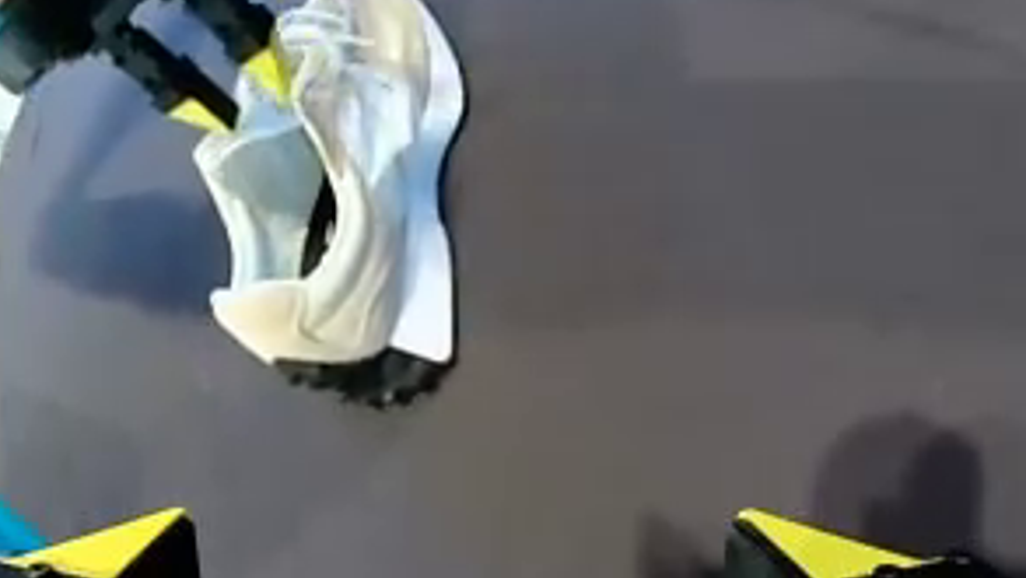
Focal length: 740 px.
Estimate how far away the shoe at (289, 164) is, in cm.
41.7
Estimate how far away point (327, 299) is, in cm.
34.7
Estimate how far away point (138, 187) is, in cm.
67.2
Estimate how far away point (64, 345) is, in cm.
67.8
